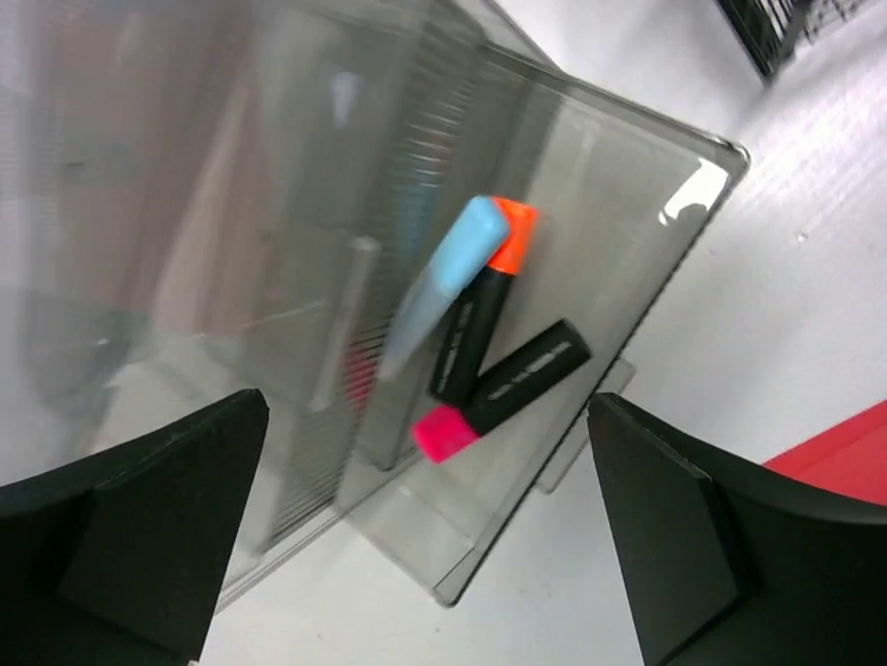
Operator: Which way should the gripper move sideways to line up with the blue-capped highlighter near (481, 229), left or right?
Robot: Right
Operator: From the camera's view, is my hand to the right of the orange-capped highlighter near (478, 305)?
Robot: No
